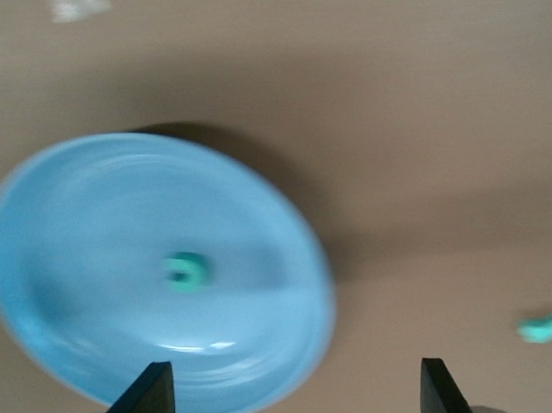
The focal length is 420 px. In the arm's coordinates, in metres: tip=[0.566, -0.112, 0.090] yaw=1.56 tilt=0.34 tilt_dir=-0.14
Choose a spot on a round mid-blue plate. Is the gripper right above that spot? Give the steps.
Round mid-blue plate: at (139, 249)
Spot straight below the gripper: (313, 266)
Offset right in the image ≈ -0.107 m
Offset up in the image ≈ 0.000 m
Image right, in the arm's axes = (cos(yaw), sin(yaw)) = (cos(1.56), sin(1.56)) = (0.011, 1.000)
Image up, in the arm's axes = (-sin(yaw), cos(yaw)) = (-1.000, 0.011)
Move = offset right × image right + offset up × image up = -0.107 × (0.011, 1.000) + 0.000 × (-1.000, 0.011) = (-0.001, -0.107) m
Target = tip + move = (0.566, -0.112) + (-0.001, -0.107) = (0.565, -0.219) m
Length of the move = √((-0.001)² + (-0.107)²) = 0.107 m
Lined up (within 0.02 m)? 0.107 ≥ 0.02, so no
